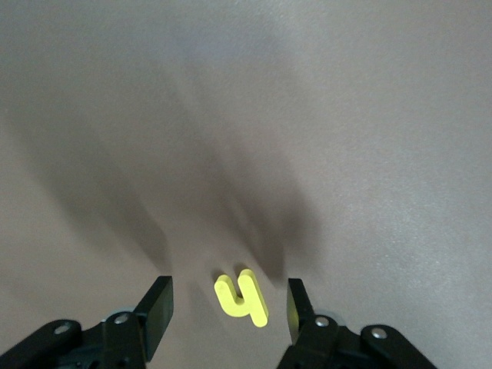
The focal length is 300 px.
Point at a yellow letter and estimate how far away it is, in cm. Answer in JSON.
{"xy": [236, 307], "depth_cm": 17.0}
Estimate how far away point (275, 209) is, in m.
0.163
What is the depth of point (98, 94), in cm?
16.3
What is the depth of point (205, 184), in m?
0.165
